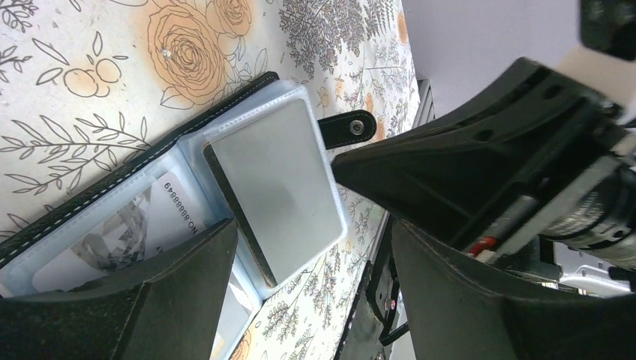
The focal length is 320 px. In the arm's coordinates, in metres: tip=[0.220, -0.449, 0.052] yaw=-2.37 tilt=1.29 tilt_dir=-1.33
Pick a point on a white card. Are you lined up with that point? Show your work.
White card: at (155, 221)
Going straight down, the gripper lands at: (277, 223)
Offset right in the picture: about -0.056 m
Offset up in the picture: about 0.001 m
Picture right, in the arm's axes = (cos(yaw), sin(yaw)) = (cos(-2.37), sin(-2.37)) = (-0.717, -0.697)
Picture up, in the arm's axes = (-sin(yaw), cos(yaw)) = (0.697, -0.717)
Move = offset right * picture right + offset up * picture up = -0.056 * (-0.717, -0.697) + 0.001 * (0.697, -0.717) = (0.041, 0.038) m
New position = tip + move = (0.220, -0.449) + (0.041, 0.038) = (0.261, -0.411) m
Distance to move = sqrt(0.041^2 + 0.038^2) = 0.056 m
Lined up (within 0.02 m)? 0.056 >= 0.02, so no
